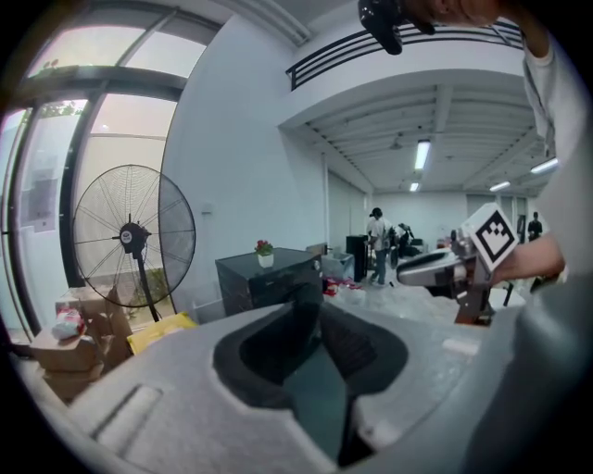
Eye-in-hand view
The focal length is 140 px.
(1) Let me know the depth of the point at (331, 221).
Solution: 2.88 m.
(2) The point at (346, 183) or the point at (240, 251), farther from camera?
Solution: The point at (346, 183).
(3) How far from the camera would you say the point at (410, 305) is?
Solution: 1.75 m.
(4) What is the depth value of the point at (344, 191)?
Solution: 3.39 m.
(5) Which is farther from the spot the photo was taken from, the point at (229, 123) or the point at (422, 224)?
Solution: The point at (422, 224).
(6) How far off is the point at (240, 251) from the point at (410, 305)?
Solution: 2.58 m.
